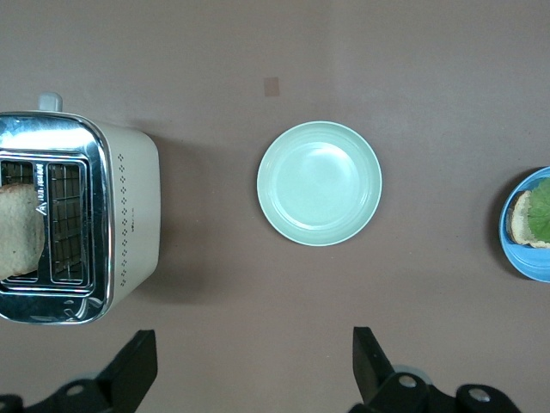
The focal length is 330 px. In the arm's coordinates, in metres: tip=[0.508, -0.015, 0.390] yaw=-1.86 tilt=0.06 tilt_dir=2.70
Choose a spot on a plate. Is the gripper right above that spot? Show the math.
Plate: at (320, 175)
Spot straight below the gripper: (273, 215)
Offset right in the image ~ 0.076 m
Offset up in the image ~ 0.062 m
Image right, in the arm's axes = (cos(yaw), sin(yaw)) = (cos(-1.86), sin(-1.86)) = (-0.285, -0.958)
Image up, in the arm's axes = (-sin(yaw), cos(yaw)) = (0.958, -0.285)
Move = offset right * image right + offset up * image up = 0.076 * (-0.285, -0.958) + 0.062 * (0.958, -0.285) = (0.038, -0.090) m
Goal = tip + move = (0.508, -0.015) + (0.038, -0.090) = (0.546, -0.105) m
Distance to move = sqrt(0.038**2 + (-0.090)**2) = 0.098 m
Lined up (within 0.02 m)? 0.098 >= 0.02, so no
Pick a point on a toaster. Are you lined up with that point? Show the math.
Toaster: at (92, 171)
Spot straight below the gripper: (273, 215)
Offset right in the image ~ -0.196 m
Offset up in the image ~ 0.078 m
Image right, in the arm's axes = (cos(yaw), sin(yaw)) = (cos(-1.86), sin(-1.86)) = (-0.285, -0.958)
Image up, in the arm's axes = (-sin(yaw), cos(yaw)) = (0.958, -0.285)
Move = offset right * image right + offset up * image up = -0.196 * (-0.285, -0.958) + 0.078 * (0.958, -0.285) = (0.131, 0.166) m
Goal = tip + move = (0.508, -0.015) + (0.131, 0.166) = (0.639, 0.151) m
Distance to move = sqrt(0.131**2 + 0.166**2) = 0.211 m
Lined up (within 0.02 m)? 0.211 >= 0.02, so no
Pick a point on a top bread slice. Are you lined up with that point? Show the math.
Top bread slice: at (21, 223)
Spot straight below the gripper: (273, 215)
Offset right in the image ~ -0.279 m
Offset up in the image ~ 0.022 m (as if seen from straight overhead; perspective puts the point's pixel below the landing spot)
Image right, in the arm's axes = (cos(yaw), sin(yaw)) = (cos(-1.86), sin(-1.86)) = (-0.285, -0.958)
Image up, in the arm's axes = (-sin(yaw), cos(yaw)) = (0.958, -0.285)
Move = offset right * image right + offset up * image up = -0.279 * (-0.285, -0.958) + 0.022 * (0.958, -0.285) = (0.101, 0.261) m
Goal = tip + move = (0.508, -0.015) + (0.101, 0.261) = (0.609, 0.246) m
Distance to move = sqrt(0.101**2 + 0.261**2) = 0.280 m
Lined up (within 0.02 m)? 0.280 >= 0.02, so no
